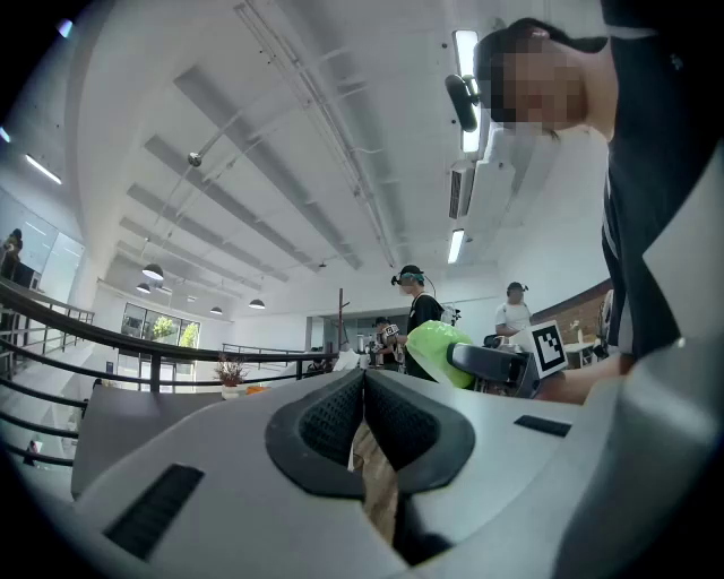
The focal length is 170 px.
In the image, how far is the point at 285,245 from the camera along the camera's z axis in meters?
4.422

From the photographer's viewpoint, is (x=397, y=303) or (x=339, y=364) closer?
(x=339, y=364)

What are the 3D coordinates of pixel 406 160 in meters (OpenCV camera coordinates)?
(0.657, -1.867, 2.132)

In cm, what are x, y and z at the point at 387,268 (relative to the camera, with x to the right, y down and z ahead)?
(79.8, -57.3, 527.4)

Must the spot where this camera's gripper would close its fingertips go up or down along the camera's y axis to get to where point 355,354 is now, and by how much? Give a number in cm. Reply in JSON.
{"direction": "down", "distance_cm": 56.3}

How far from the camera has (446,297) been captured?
4372 millimetres

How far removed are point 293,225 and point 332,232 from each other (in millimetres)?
930

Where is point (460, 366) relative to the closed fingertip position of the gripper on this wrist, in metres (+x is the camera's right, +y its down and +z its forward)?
(0.094, 0.029, 0.043)

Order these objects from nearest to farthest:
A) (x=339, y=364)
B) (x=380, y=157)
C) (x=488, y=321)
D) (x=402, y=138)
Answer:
(x=339, y=364) < (x=402, y=138) < (x=380, y=157) < (x=488, y=321)

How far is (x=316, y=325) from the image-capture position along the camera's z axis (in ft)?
19.744

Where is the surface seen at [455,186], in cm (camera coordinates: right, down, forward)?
(115.6, -125.1, 178.4)

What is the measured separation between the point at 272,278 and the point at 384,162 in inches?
218.62

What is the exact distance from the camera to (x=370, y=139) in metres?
1.867

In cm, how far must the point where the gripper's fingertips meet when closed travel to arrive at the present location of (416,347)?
11.5

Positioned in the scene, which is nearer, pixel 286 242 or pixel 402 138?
pixel 402 138

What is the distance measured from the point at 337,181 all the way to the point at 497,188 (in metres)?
2.592

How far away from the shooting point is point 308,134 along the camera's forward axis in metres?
1.785

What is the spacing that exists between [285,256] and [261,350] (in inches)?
136.97

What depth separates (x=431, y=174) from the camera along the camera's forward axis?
2319 mm

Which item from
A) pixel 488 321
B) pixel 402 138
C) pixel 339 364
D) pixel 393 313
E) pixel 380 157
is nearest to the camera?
pixel 339 364

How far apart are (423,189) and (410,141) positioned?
914 mm

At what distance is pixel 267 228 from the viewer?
149.91 inches

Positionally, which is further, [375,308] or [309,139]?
[375,308]

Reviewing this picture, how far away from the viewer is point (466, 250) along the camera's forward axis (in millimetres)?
3908

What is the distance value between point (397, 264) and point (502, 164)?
3.753 metres

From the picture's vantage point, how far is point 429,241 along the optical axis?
12.629 feet

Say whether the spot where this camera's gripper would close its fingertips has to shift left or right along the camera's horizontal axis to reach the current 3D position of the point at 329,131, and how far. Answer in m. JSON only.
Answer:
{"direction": "left", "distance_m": 0.382}
